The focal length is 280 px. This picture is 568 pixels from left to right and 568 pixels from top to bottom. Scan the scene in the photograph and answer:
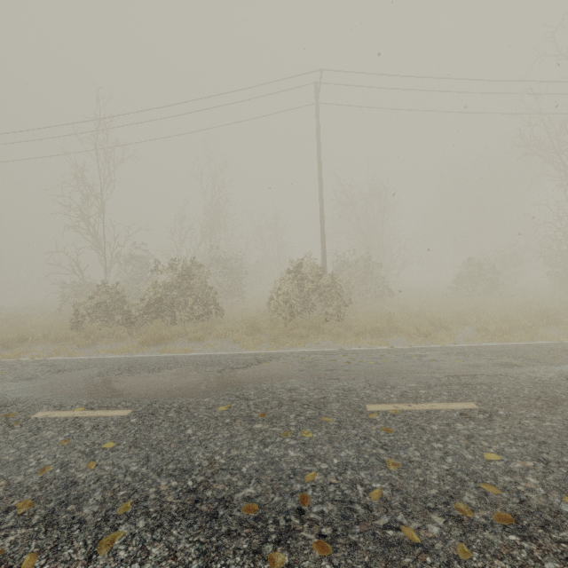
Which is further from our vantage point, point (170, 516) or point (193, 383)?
point (193, 383)

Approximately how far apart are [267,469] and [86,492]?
5.64 feet

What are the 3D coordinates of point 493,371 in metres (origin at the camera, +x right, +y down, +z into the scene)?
(3.85, 1.61, 5.23)

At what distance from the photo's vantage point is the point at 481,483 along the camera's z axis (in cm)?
257

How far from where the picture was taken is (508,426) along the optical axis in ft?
11.2

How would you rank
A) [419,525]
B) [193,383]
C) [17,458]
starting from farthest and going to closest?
[193,383], [17,458], [419,525]

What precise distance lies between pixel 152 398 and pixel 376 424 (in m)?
3.57

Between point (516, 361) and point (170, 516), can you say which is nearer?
point (170, 516)

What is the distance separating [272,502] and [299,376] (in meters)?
2.99

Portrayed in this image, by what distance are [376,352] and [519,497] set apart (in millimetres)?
4648

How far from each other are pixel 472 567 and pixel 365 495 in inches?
32.1

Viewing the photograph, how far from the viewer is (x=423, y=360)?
20.1 ft

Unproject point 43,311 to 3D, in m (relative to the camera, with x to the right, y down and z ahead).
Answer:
(-18.18, 2.04, 21.42)

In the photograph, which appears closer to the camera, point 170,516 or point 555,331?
point 170,516

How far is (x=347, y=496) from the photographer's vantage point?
2.50m

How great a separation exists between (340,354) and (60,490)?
5561 millimetres

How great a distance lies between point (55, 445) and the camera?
3473mm

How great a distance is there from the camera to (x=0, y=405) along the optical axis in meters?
4.75

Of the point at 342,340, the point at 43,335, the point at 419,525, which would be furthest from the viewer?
the point at 43,335

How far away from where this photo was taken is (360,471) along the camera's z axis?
2.78m

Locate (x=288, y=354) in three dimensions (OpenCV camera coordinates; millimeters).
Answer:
(125, 1808, 7277)

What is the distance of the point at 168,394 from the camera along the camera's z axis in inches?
191
